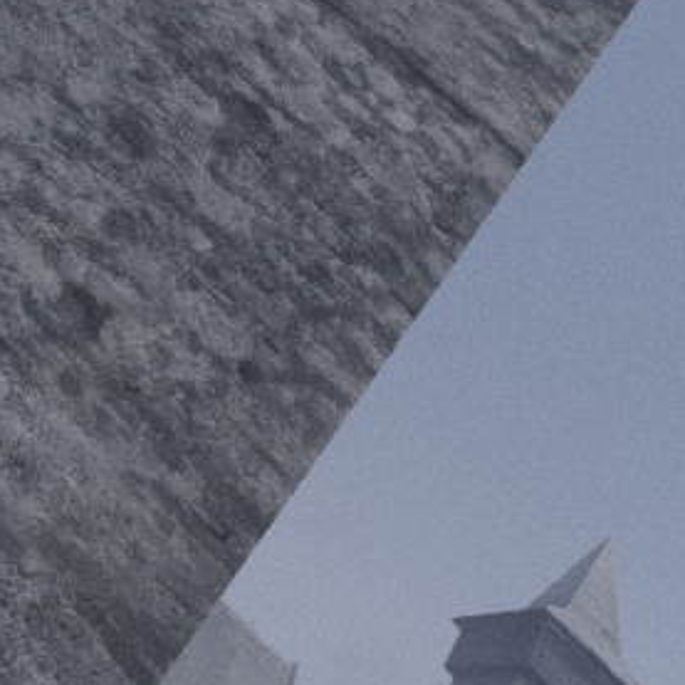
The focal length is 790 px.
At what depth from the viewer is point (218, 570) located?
8.99 feet

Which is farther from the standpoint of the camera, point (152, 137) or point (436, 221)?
point (436, 221)

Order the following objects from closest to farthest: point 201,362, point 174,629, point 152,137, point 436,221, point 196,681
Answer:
point 174,629 < point 201,362 < point 152,137 < point 436,221 < point 196,681

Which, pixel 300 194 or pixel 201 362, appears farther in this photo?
pixel 300 194

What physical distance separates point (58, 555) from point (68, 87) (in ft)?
6.17

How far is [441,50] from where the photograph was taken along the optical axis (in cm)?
429

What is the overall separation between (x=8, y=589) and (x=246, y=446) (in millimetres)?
938

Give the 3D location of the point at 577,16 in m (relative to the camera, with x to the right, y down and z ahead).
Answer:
(1.39, -2.01, 4.97)

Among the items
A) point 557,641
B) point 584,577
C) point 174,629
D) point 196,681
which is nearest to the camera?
point 174,629

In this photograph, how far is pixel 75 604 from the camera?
97.7 inches

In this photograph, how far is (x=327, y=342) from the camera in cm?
327

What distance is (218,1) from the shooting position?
371cm

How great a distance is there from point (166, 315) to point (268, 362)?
0.43m

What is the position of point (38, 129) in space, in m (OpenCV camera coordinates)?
(-1.24, -0.87, 2.98)

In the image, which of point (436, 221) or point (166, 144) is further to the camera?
point (436, 221)

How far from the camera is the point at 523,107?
14.4 feet

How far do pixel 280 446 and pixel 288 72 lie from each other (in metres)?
1.83

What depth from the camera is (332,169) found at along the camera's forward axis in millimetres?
3625

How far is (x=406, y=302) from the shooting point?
3.53 metres

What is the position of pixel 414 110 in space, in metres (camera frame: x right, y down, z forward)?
(0.34, -1.18, 4.02)

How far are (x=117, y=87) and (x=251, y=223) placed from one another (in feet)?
2.78

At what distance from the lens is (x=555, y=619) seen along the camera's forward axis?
25.2 meters

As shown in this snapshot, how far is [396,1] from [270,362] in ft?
7.75
